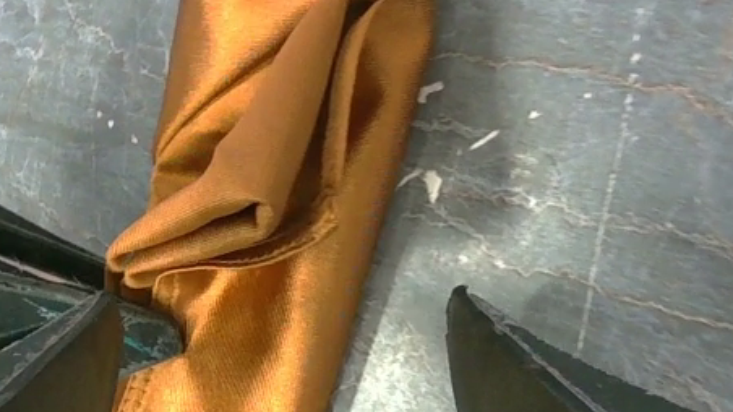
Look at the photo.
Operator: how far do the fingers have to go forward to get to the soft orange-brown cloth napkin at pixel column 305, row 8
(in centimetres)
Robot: 7.2
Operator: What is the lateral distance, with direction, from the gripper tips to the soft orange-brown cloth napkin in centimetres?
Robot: 0.5 to the right
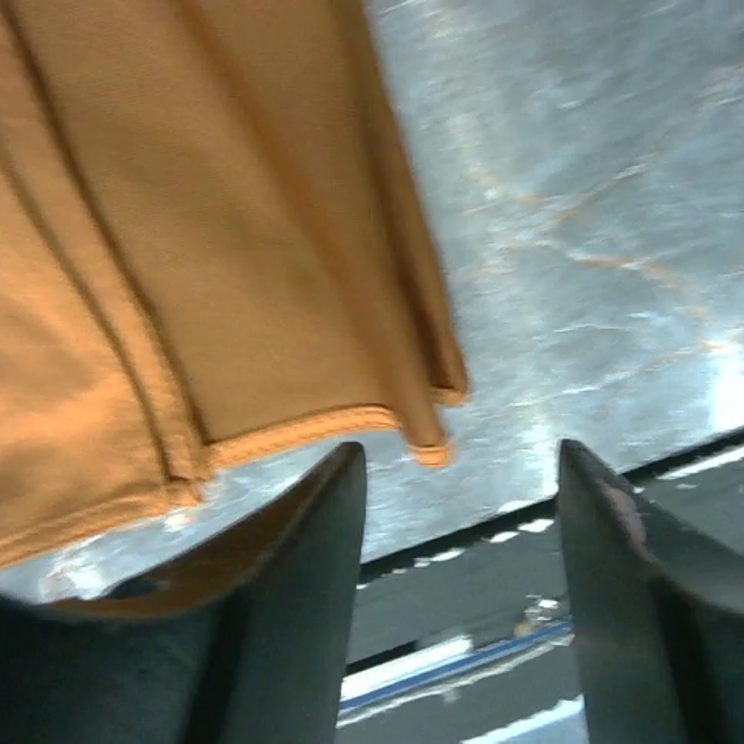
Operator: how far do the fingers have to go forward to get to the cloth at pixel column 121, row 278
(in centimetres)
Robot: 3.9
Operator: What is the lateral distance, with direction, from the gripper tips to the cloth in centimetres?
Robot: 8.1 to the left
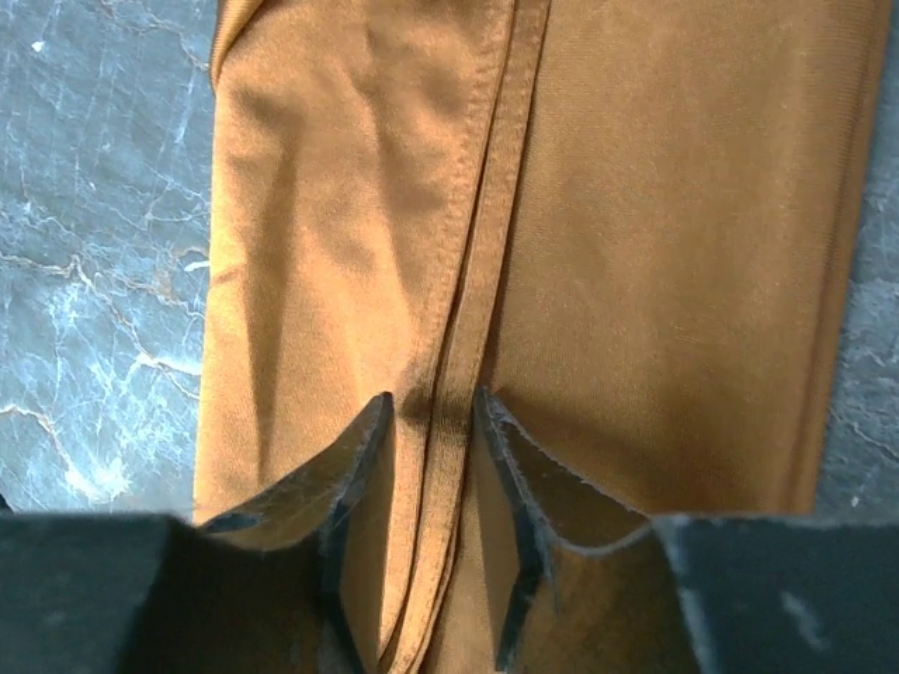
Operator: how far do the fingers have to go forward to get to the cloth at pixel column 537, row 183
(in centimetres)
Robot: 3.6
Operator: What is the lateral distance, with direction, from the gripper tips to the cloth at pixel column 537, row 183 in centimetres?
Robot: 2.4 to the right
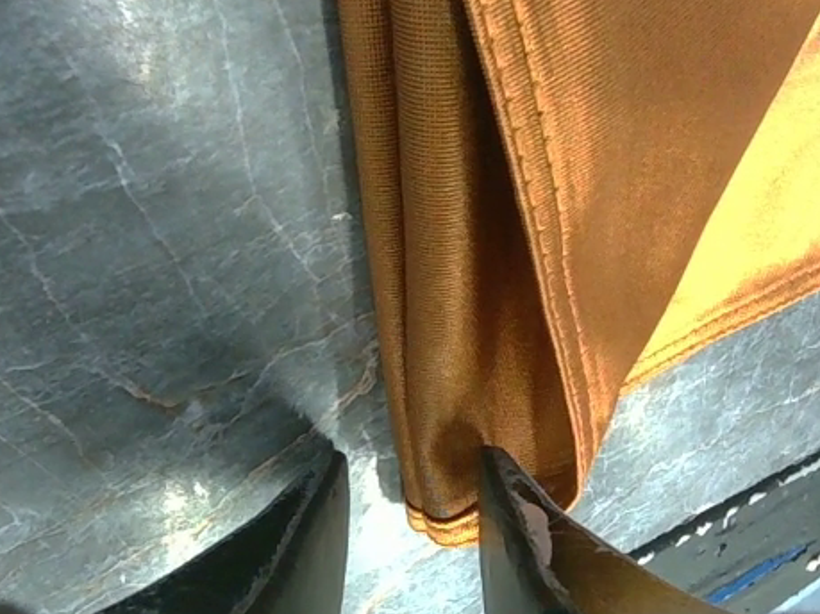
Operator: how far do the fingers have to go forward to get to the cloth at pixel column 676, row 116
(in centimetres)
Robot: 4.8
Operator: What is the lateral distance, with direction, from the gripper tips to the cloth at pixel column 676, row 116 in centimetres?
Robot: 5.1 to the right
